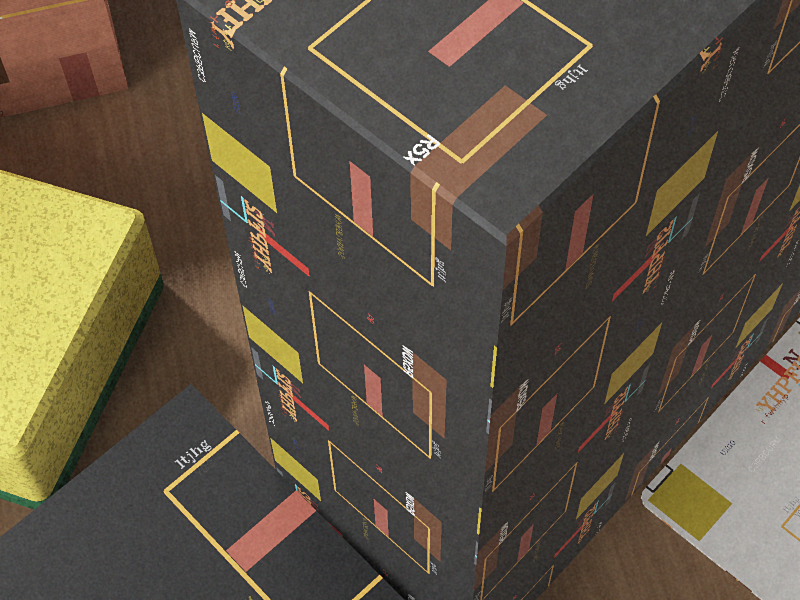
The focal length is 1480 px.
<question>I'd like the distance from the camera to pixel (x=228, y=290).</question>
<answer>about 15.9 inches</answer>
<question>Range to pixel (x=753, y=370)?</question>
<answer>about 15.3 inches</answer>
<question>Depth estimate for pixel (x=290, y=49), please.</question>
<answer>about 7.8 inches</answer>
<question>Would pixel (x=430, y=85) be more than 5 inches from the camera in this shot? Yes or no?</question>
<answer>yes</answer>
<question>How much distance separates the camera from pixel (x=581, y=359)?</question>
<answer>about 9.7 inches</answer>
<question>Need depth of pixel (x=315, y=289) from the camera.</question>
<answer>about 9.6 inches</answer>
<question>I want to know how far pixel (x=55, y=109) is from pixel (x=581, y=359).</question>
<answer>about 9.4 inches</answer>
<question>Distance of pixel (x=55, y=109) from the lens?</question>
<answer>about 17.1 inches</answer>
